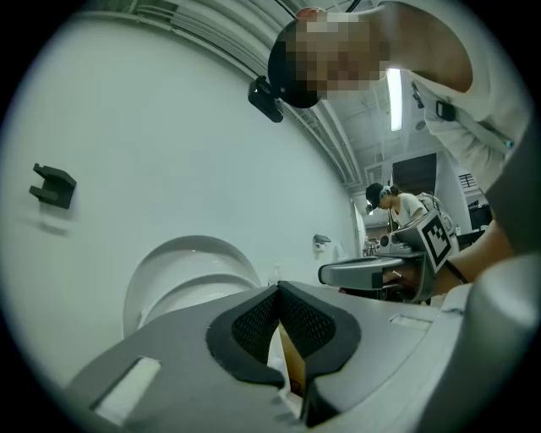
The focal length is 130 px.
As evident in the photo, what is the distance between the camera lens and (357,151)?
2.271 m

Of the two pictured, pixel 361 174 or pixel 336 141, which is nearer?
pixel 336 141

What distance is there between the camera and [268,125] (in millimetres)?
984

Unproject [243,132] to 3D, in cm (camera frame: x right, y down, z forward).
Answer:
(-19.2, -56.3, 74.7)

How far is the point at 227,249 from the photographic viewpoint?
328 millimetres

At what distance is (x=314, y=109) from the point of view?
4.018ft

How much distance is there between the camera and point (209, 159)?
0.546m

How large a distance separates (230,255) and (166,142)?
540mm

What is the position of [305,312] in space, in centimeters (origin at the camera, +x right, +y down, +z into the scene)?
(2.0, 5.9, 6.6)

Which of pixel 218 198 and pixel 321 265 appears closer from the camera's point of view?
pixel 218 198

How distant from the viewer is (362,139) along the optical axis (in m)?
1.942

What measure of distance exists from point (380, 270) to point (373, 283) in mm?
17

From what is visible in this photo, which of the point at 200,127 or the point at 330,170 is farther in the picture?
the point at 330,170

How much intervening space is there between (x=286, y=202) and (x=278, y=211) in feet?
0.461

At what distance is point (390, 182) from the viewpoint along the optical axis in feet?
9.668

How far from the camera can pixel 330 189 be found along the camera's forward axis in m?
2.014

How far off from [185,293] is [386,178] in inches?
176.86

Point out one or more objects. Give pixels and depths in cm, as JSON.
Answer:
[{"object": "raised lid", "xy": [187, 270], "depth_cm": 24.3}]
